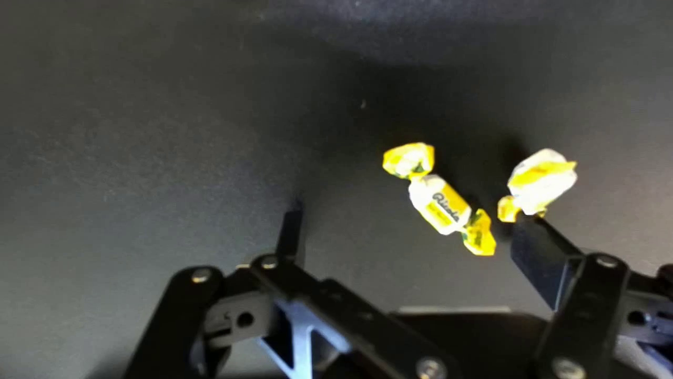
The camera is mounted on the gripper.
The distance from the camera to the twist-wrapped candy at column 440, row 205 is 145 millimetres.
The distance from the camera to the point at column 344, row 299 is 91 millimetres.
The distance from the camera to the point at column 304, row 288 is 96 millimetres.
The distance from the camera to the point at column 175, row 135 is 148 millimetres.
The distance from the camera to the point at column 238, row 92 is 141 millimetres.
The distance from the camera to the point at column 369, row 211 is 163 millimetres.
